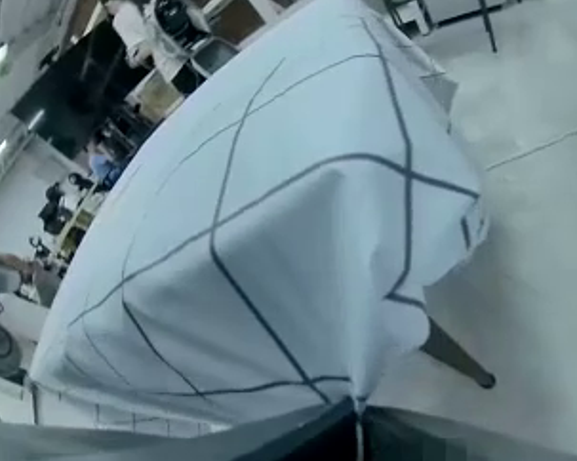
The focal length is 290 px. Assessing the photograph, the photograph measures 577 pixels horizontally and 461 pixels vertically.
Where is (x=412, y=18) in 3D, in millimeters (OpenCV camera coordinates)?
(755, -1507, 1659)

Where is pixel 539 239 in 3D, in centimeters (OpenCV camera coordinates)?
(61.3, 0.4, 53.6)

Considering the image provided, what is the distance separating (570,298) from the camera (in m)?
0.417

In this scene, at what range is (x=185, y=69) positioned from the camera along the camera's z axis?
1.810 metres

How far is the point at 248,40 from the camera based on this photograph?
231.9 centimetres

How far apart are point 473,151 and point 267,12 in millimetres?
1958

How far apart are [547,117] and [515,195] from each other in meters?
0.387

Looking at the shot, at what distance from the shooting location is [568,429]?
0.289 meters

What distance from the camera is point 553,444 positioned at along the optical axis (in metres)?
0.295

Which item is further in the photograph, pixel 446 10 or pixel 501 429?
pixel 446 10

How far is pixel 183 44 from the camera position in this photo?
1.737m

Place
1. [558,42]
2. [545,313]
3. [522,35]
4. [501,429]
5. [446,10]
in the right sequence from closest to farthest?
[501,429] < [545,313] < [558,42] < [522,35] < [446,10]

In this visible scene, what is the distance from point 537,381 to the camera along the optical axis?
38.1cm

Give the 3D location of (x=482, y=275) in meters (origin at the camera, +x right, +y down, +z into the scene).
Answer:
(0.476, 0.104, 0.596)

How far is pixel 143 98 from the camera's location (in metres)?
3.098

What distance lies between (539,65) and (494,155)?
2.040 ft

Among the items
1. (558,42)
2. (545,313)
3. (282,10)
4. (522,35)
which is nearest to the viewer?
(545,313)

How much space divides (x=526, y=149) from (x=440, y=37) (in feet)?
4.355

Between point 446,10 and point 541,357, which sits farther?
point 446,10

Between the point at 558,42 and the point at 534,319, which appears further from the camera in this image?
the point at 558,42

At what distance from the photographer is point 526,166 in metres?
0.670

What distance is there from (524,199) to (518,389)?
1.698 feet

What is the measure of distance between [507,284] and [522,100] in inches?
31.15
